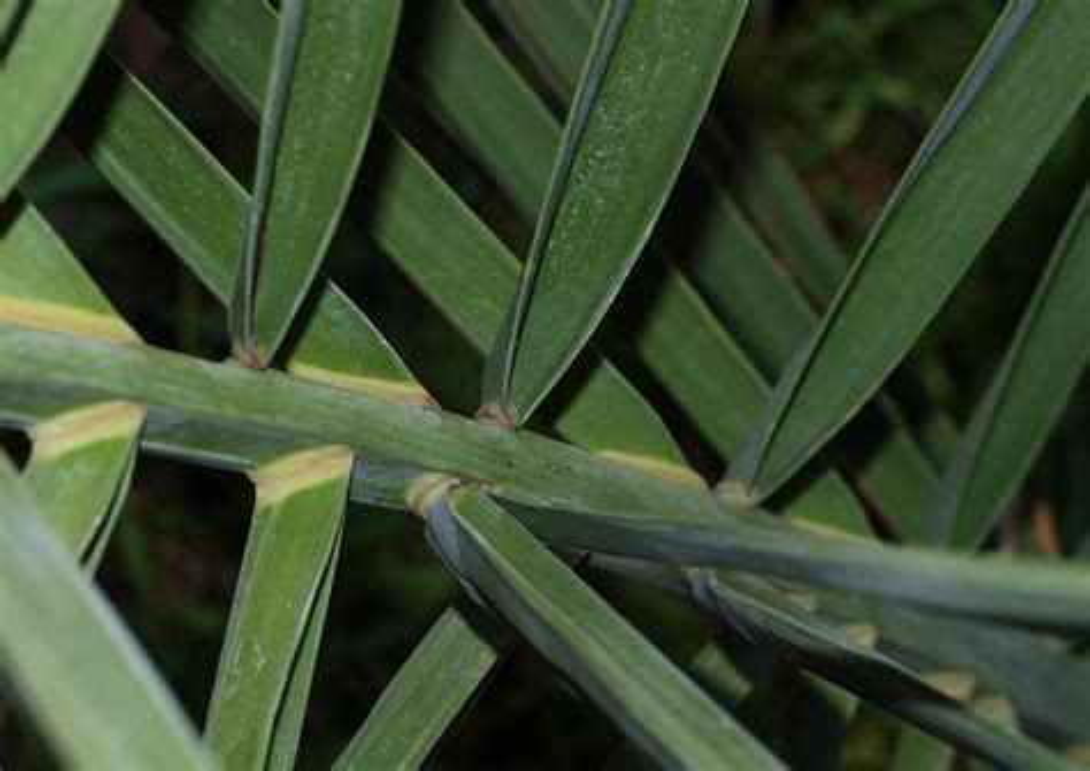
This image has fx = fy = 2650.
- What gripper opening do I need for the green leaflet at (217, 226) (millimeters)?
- 19mm.
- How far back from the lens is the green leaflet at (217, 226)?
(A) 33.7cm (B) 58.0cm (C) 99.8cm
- B
